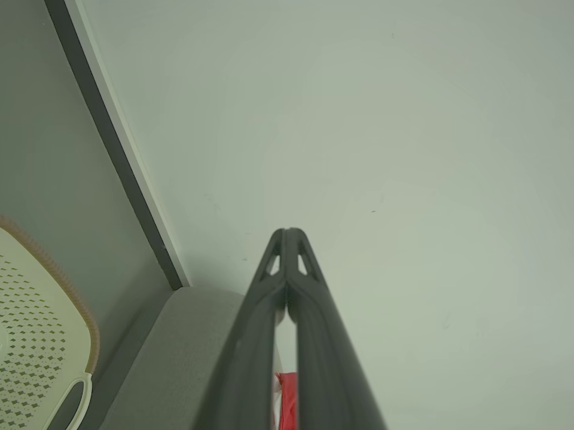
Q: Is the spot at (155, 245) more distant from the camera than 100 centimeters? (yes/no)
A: no
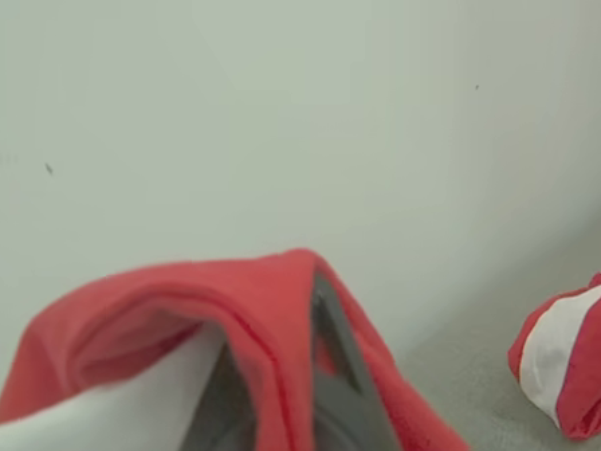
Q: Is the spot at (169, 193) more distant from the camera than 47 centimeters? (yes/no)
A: yes
